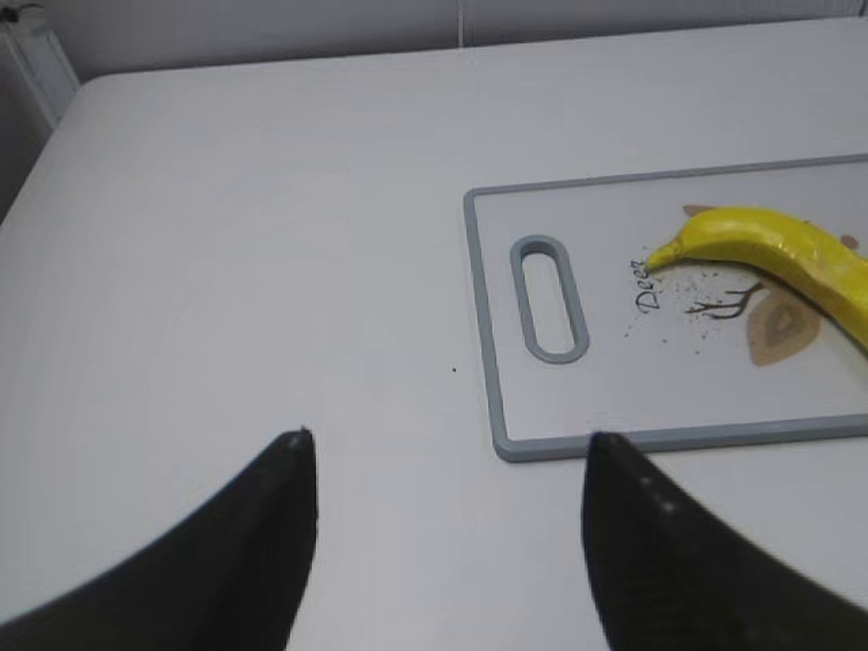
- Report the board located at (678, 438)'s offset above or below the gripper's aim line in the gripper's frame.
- Down: 0.127 m.
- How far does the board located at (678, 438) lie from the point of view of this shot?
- Roughly 0.371 m.
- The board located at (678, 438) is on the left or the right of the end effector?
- Right.
